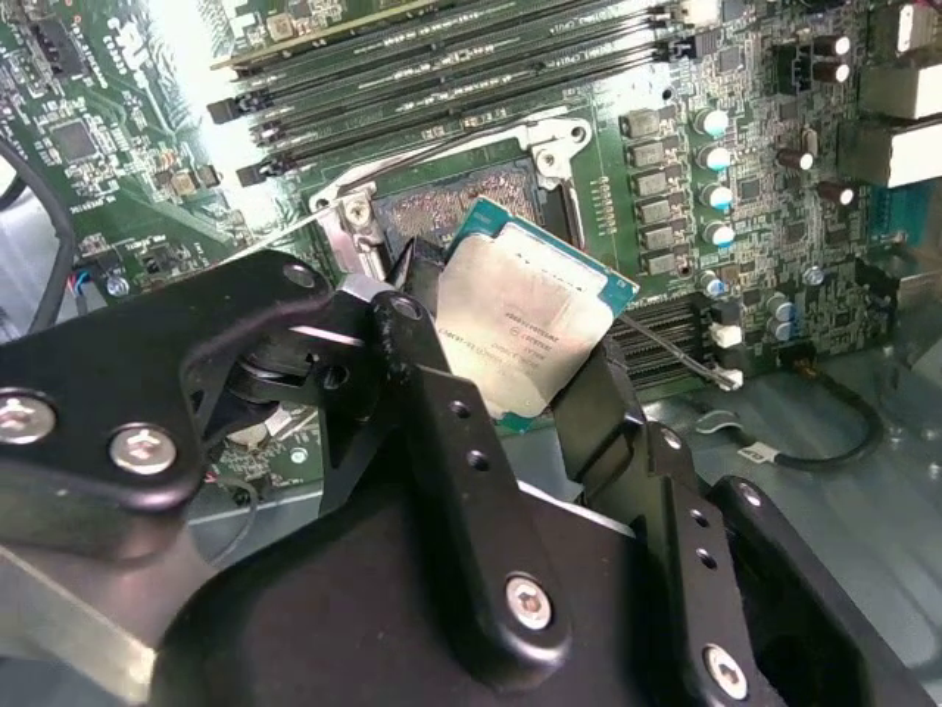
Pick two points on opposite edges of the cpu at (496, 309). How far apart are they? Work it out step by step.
Physical size: about 4.3 cm
Endpoints: (440, 276), (585, 361)
Size in pixels = sqrt((585 - 440)^2 + (361 - 276)^2) = 168 px
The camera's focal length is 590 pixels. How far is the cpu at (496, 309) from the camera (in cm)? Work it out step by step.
Depth = focal length * physical size / size in pixels = 590 * 4.3 / 168 = 15.1 cm
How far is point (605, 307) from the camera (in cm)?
14.3
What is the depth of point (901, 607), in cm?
15.9
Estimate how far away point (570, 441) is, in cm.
14.4
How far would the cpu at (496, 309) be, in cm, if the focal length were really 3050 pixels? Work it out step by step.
Depth = focal length * physical size / size in pixels = 3050 * 4.3 / 168 = 78.1 cm
